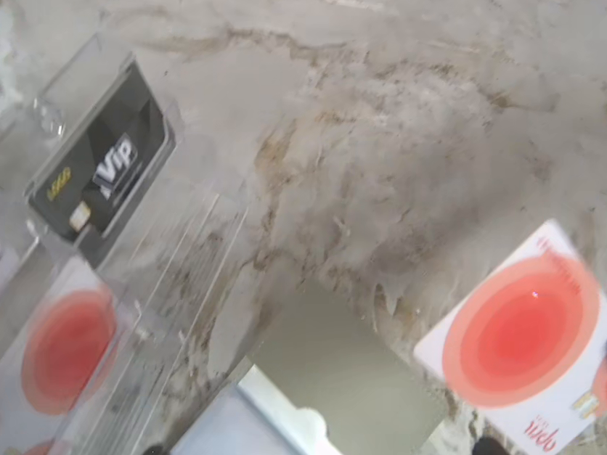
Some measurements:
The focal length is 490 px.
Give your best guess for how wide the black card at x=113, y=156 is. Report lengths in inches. 2 inches.
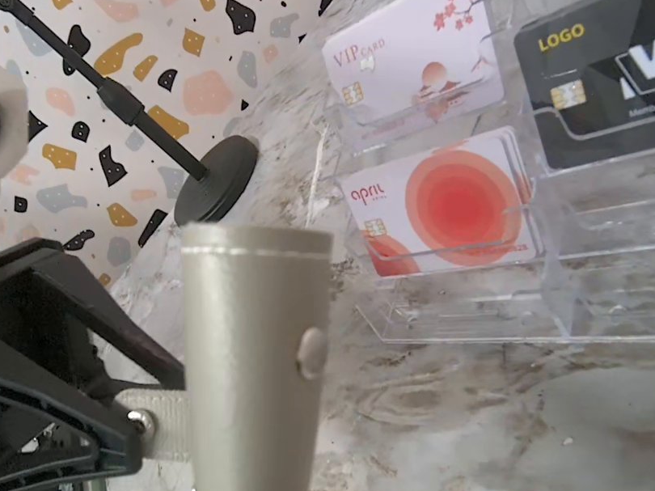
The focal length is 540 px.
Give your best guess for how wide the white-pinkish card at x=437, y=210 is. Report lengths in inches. 2 inches.
